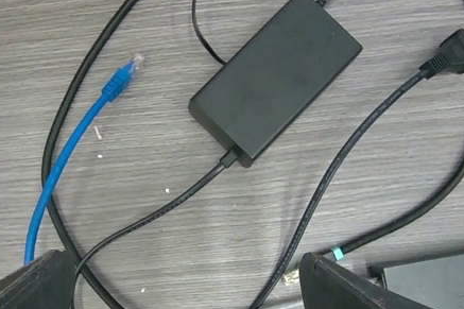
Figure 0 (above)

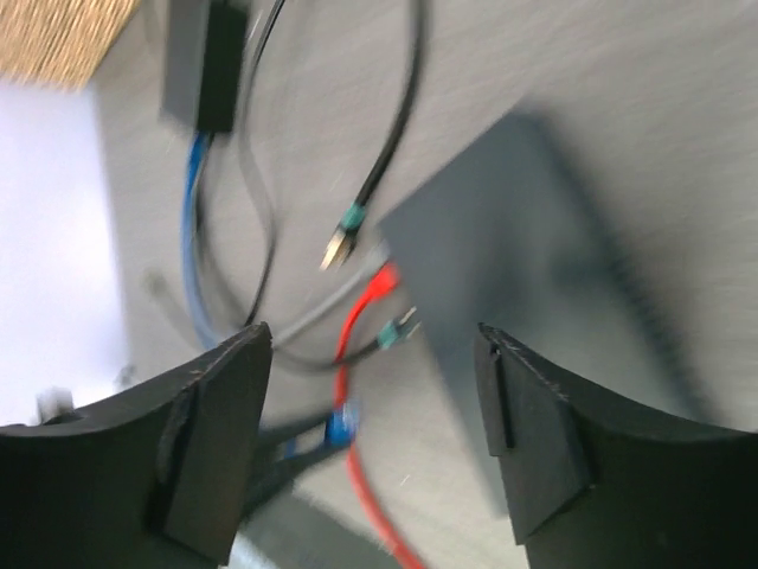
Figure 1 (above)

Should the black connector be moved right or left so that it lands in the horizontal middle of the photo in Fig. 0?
left

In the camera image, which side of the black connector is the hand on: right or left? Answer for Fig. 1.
right

